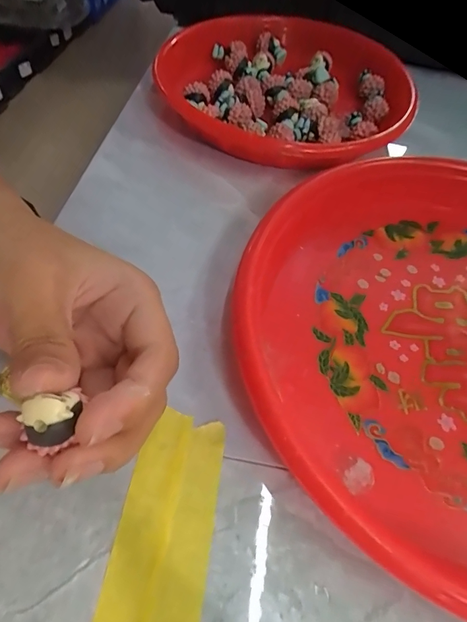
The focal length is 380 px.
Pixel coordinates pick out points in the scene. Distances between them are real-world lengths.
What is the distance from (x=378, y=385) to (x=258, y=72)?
0.273m

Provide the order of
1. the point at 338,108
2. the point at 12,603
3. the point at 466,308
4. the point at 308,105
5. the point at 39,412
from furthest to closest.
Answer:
1. the point at 338,108
2. the point at 308,105
3. the point at 466,308
4. the point at 12,603
5. the point at 39,412

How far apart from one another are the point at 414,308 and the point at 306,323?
63 millimetres

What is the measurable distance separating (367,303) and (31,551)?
187mm

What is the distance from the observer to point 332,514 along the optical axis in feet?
0.427

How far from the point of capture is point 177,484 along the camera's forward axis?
0.155m

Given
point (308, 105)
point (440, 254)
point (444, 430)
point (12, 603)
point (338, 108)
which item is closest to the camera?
point (12, 603)

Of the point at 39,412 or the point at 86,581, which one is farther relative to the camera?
the point at 86,581

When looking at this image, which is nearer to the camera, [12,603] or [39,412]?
[39,412]

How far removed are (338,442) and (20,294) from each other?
139 millimetres

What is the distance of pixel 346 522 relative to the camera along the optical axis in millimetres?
128

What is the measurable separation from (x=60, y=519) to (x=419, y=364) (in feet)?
0.568

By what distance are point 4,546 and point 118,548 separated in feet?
0.135

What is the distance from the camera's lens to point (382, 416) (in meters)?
0.174

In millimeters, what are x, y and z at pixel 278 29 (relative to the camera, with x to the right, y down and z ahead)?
(39, -244, 330)

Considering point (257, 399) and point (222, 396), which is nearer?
point (257, 399)

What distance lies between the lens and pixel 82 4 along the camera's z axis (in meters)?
1.961

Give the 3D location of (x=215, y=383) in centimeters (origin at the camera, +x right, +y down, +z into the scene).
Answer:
(-0.9, 3.4, 17.9)

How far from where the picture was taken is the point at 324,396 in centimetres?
17.6

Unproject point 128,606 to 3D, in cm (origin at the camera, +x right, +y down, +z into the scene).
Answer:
(-3.6, 10.2, 13.2)

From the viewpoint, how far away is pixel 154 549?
0.142 m

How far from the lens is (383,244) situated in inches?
9.25

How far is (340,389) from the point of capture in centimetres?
18.0
